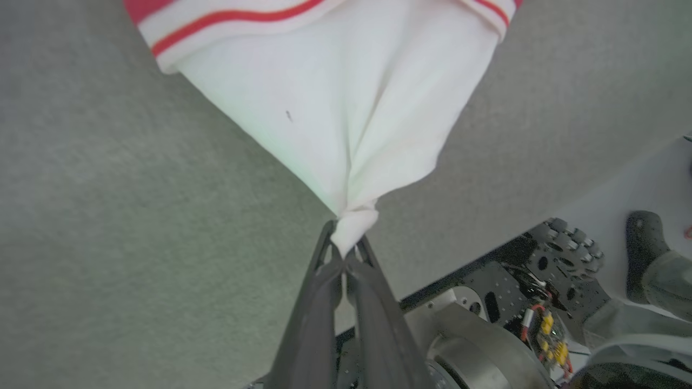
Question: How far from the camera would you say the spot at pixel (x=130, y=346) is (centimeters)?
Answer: That's 12.4 cm.

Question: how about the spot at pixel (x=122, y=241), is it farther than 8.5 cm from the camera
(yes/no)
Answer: yes

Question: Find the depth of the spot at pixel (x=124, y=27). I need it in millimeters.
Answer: 105 mm, roughly.

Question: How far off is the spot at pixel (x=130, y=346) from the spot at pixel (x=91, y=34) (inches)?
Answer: 5.6 in or so.

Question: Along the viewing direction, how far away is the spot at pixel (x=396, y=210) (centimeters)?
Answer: Approximately 15.0 cm.

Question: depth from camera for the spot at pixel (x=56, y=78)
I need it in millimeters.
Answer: I'd estimate 101 mm.

